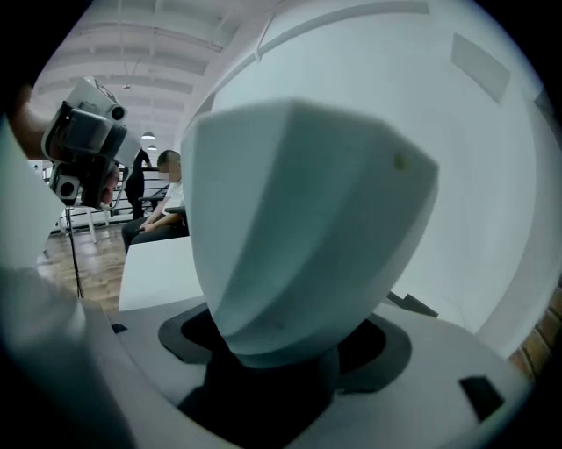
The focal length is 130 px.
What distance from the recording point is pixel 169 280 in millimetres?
221

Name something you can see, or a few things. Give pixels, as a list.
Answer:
- cup (299, 228)

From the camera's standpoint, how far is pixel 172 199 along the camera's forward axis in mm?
915

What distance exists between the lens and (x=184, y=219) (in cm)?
73.0

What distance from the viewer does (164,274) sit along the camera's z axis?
9.18 inches
